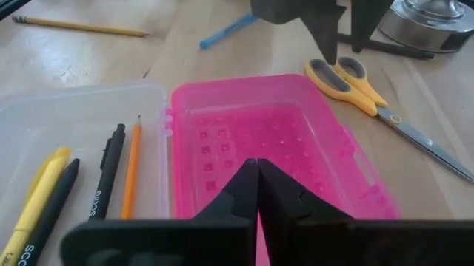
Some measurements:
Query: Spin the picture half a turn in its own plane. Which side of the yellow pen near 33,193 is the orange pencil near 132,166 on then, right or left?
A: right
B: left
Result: B
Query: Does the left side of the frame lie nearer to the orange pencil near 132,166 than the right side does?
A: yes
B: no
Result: A
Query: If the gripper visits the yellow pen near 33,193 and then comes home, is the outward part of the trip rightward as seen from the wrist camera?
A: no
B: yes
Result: A
